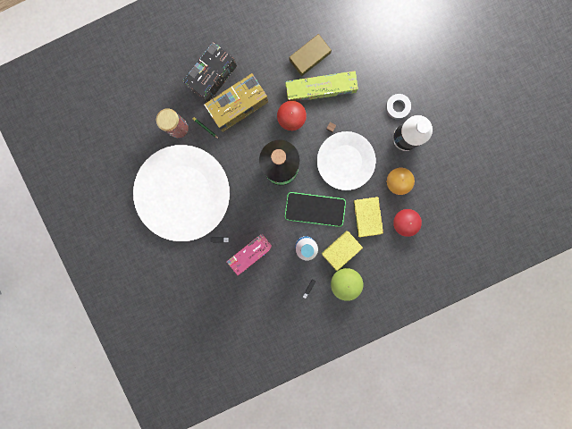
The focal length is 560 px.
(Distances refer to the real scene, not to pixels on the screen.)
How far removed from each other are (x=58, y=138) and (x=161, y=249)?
0.391 metres

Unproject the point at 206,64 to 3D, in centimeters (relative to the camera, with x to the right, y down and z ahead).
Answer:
(-19.3, -36.5, 136.8)

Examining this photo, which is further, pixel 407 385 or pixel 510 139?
pixel 407 385

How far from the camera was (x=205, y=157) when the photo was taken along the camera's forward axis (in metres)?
1.427

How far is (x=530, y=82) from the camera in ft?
4.721

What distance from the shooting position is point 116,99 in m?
1.448

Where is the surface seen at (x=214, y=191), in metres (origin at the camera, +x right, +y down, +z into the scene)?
(-0.182, -0.058, 1.439)

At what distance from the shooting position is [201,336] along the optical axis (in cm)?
144.9

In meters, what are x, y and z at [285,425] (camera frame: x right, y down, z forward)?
(-0.002, 0.874, 2.318)

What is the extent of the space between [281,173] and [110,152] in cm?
52.0

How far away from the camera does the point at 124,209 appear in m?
1.449

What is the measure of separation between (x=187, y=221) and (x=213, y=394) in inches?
17.85

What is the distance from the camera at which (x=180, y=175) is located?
144.3 centimetres

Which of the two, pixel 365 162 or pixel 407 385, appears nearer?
pixel 365 162

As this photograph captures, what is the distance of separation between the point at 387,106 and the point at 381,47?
157mm

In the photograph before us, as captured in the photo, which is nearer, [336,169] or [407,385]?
[336,169]

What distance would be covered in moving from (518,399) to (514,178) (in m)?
1.276

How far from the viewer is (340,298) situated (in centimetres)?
139.4

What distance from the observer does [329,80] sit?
1400 millimetres

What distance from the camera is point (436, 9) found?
1440 millimetres

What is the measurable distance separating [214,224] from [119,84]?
0.440 meters
